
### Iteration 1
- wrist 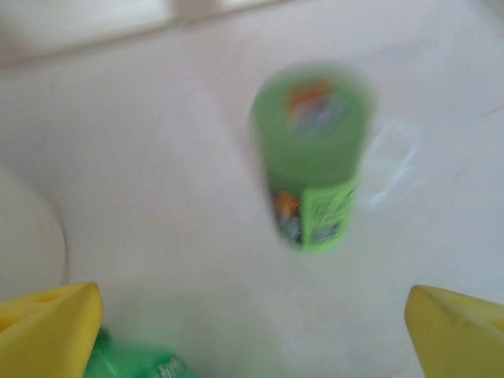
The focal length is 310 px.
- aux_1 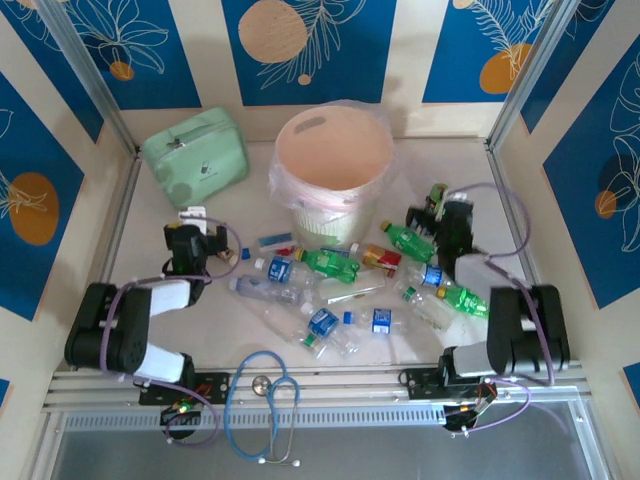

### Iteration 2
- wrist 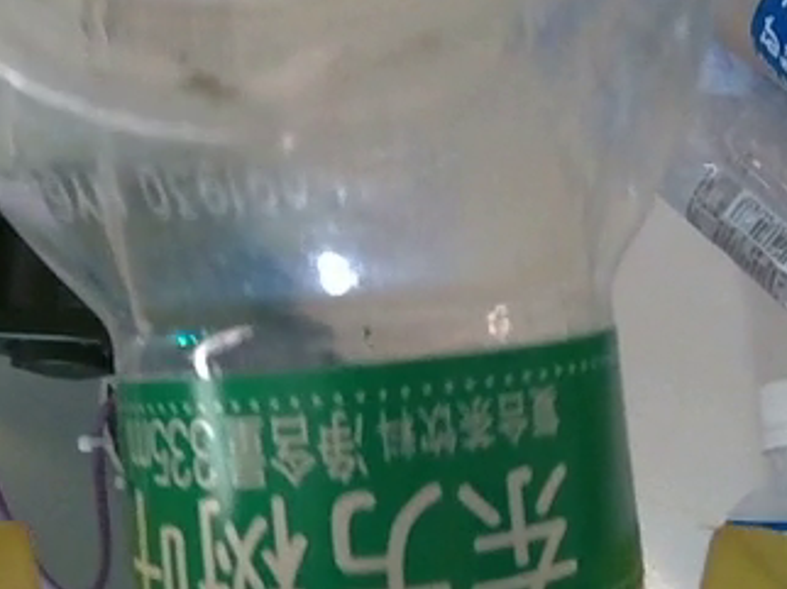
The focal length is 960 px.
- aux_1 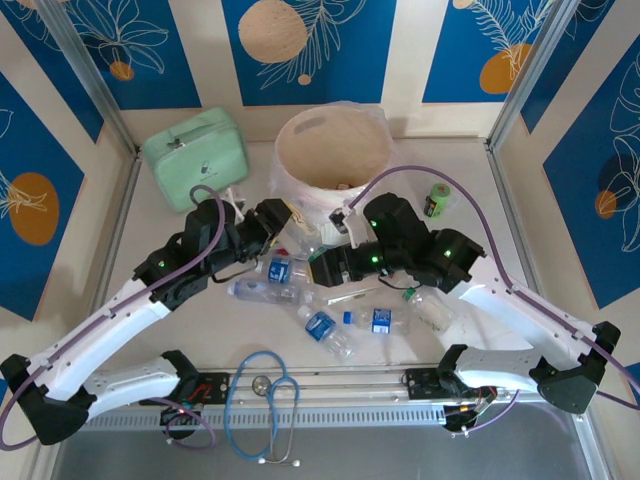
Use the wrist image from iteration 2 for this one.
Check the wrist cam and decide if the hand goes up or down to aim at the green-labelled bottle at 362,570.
up
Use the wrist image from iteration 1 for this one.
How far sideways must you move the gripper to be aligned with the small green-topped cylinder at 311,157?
2.3 cm to the right

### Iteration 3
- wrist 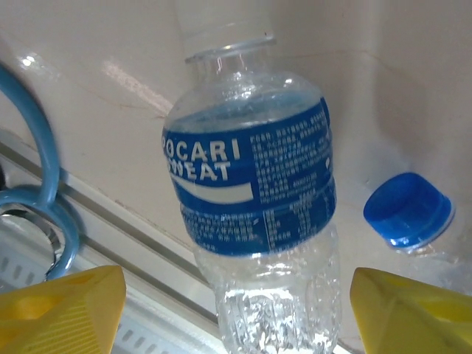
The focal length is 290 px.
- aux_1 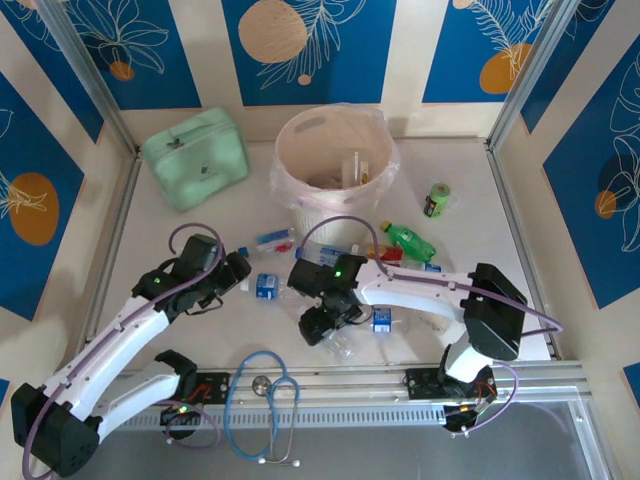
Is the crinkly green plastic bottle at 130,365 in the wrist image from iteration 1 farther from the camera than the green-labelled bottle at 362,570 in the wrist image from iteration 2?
yes
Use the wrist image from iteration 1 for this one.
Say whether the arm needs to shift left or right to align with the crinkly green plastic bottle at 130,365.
left
